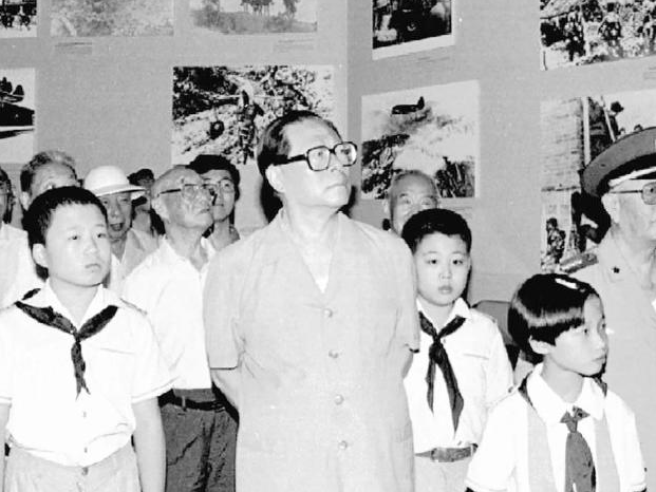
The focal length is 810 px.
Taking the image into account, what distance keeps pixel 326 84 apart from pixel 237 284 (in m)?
3.32

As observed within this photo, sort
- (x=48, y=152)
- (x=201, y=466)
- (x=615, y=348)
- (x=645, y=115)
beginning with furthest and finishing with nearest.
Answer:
(x=48, y=152) → (x=645, y=115) → (x=201, y=466) → (x=615, y=348)

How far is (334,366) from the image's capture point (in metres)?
2.31

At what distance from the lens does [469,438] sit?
2.93 m

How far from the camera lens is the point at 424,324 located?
303cm

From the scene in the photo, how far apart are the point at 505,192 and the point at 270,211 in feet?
5.37

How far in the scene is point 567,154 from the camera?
439 cm

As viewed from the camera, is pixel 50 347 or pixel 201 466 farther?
pixel 201 466

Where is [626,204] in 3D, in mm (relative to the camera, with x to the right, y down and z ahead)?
(1075, -153, 3020)

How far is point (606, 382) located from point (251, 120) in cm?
330

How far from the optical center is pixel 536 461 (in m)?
2.51

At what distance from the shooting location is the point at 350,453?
2295 mm

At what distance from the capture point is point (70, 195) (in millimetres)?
2713

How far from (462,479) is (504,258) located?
6.59ft

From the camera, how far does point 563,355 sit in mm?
2568

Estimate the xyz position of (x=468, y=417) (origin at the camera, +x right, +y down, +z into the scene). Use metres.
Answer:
(0.50, 0.61, 2.95)

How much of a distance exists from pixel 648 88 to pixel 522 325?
1989mm

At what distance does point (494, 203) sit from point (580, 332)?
2.21 m

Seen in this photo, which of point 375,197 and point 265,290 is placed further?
point 375,197

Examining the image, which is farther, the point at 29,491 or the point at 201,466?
the point at 201,466

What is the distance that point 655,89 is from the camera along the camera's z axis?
409cm

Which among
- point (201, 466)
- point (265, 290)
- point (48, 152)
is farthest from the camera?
point (48, 152)

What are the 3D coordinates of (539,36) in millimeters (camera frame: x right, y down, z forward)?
(1145, -1143, 4481)
